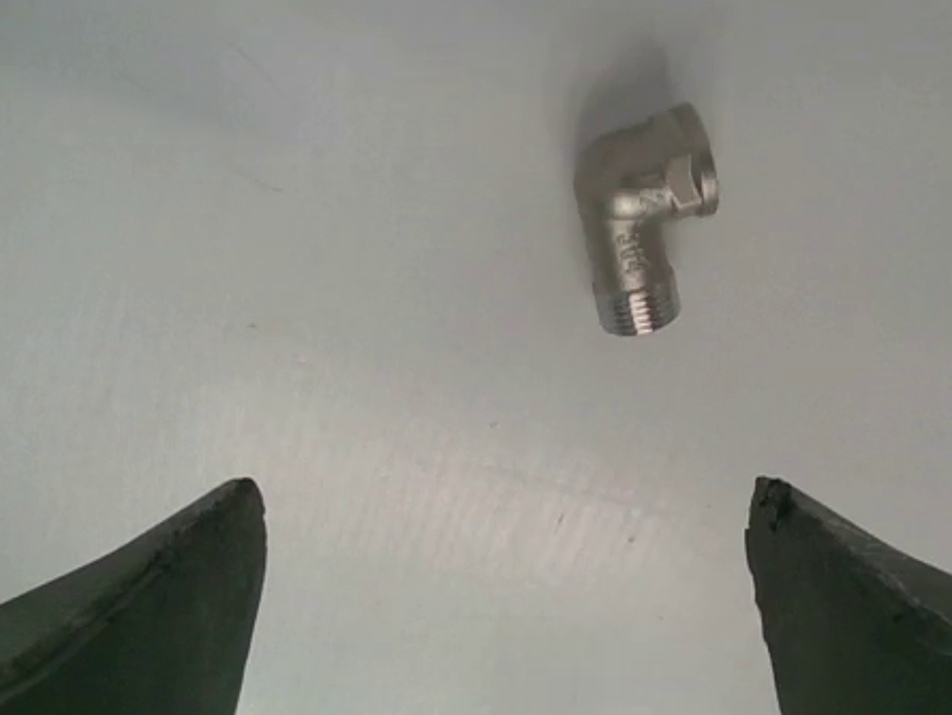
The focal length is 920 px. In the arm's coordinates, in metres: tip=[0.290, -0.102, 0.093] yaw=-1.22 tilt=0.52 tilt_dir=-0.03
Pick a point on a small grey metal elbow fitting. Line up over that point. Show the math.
Small grey metal elbow fitting: pixel (647, 176)
Where the gripper would land: (437, 329)
Gap right in the picture ≈ 0.046 m
Gap up in the picture ≈ 0.038 m
Picture right, in the arm's axes = (cos(yaw), sin(yaw)) = (cos(-1.22), sin(-1.22)) = (0.344, -0.939)
Picture up, in the arm's axes = (-sin(yaw), cos(yaw)) = (0.939, 0.344)
Move = gap right × picture right + gap up × picture up = 0.046 × (0.344, -0.939) + 0.038 × (0.939, 0.344) = (0.052, -0.030) m
Goal = tip + move = (0.290, -0.102) + (0.052, -0.030) = (0.342, -0.132) m
Length of the move = √(0.052² + (-0.030)²) = 0.060 m
Lined up before moving (within 0.02 m)? 0.060 ≥ 0.02, so no
